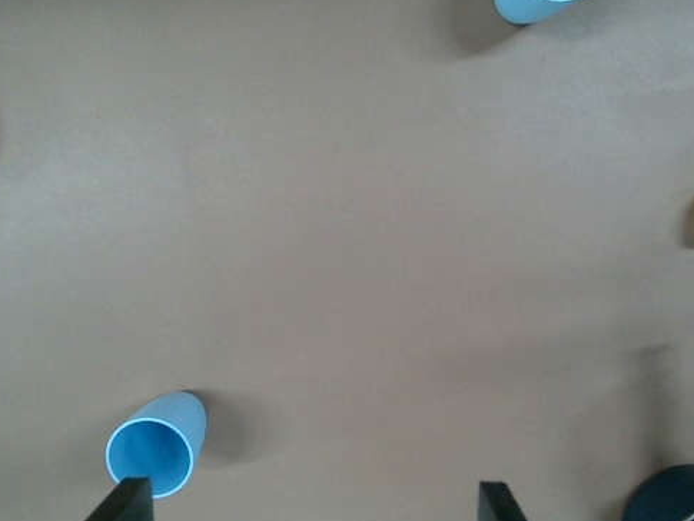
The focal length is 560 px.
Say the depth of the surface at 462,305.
It's 23.2in away.

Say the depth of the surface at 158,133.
It's 22.2in away.

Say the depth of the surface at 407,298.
It's 23.1in away.

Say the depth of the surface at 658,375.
It's 23.8in away.

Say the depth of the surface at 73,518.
It's 23.9in away.

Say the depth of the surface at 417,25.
It's 21.9in away.

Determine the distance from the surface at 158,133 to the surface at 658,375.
Best guess: 23.5in.

